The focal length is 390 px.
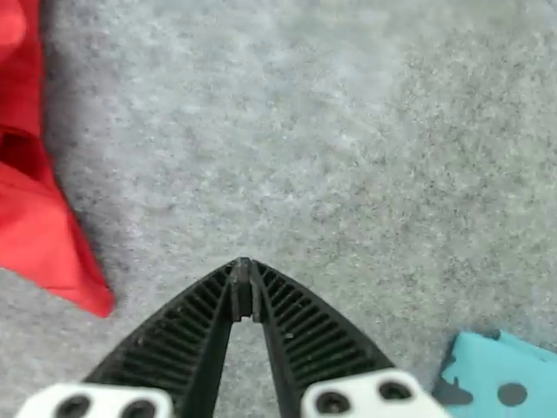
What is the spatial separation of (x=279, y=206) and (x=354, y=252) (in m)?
0.034

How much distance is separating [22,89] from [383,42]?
12.0 cm

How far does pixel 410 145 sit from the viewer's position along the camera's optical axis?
0.144 m

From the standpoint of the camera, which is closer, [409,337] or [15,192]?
[15,192]

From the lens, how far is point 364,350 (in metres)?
0.087

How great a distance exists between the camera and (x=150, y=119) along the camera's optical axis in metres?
0.136

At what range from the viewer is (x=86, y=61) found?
0.432ft

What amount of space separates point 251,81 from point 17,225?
3.58 inches

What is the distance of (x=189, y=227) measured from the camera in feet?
0.469

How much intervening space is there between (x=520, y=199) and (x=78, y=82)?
16.5 cm

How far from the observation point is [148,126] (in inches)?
5.37

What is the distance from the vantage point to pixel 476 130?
5.72 inches

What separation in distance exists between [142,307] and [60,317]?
0.029 m

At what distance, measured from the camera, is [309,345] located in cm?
8.9

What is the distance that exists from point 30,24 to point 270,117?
0.081 m

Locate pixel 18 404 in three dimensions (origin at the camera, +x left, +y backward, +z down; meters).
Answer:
(0.094, -0.148, 0.074)

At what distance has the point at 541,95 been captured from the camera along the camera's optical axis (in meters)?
0.145

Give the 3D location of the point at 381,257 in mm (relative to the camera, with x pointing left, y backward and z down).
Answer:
(-42, -151, 19)

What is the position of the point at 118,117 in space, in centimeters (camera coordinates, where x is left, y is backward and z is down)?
(5.1, -13.5, -3.0)
